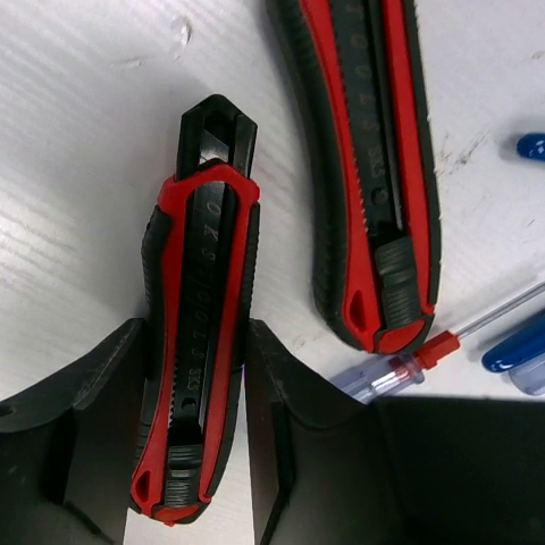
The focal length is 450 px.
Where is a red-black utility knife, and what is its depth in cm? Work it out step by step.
Position in the image: (196, 342)
Edges: (148, 305), (248, 315)
Apparent size = sqrt((248 - 148)^2 + (315 - 305)^2) = 100 px
True size: about 3.1 cm
Distance = focal length * true size / apparent size = 450 * 3.1 / 100 = 13.9 cm
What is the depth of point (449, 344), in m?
0.16
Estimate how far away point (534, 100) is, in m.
0.14
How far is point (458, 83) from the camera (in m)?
0.13
